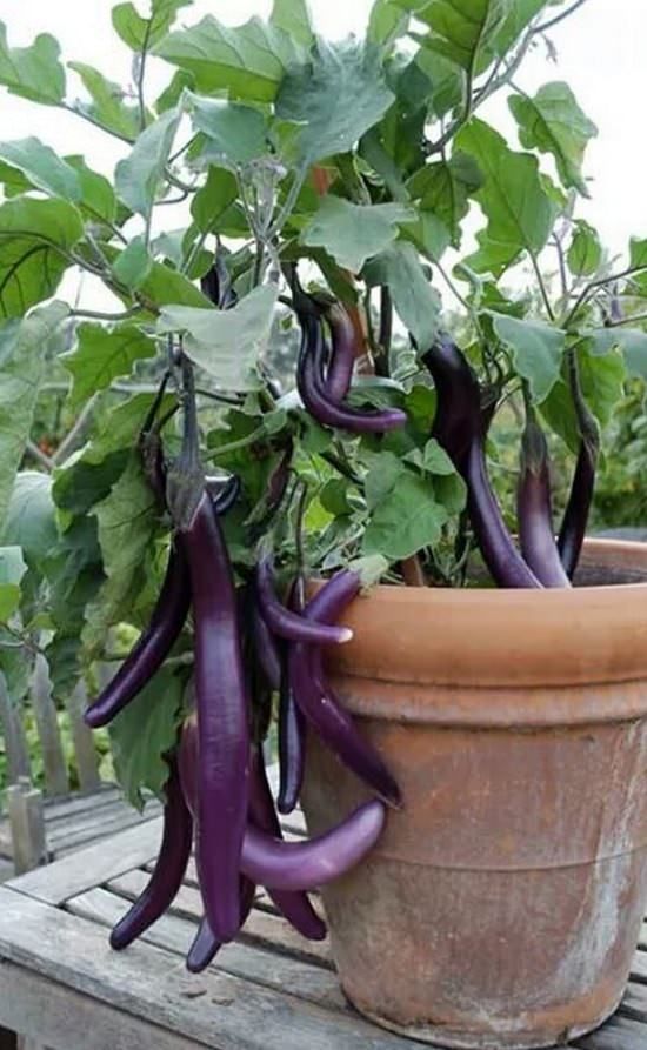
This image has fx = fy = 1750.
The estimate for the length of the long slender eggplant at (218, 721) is 24.2cm.
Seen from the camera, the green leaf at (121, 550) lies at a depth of 97.4cm.
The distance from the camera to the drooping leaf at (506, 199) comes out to 105.8cm.
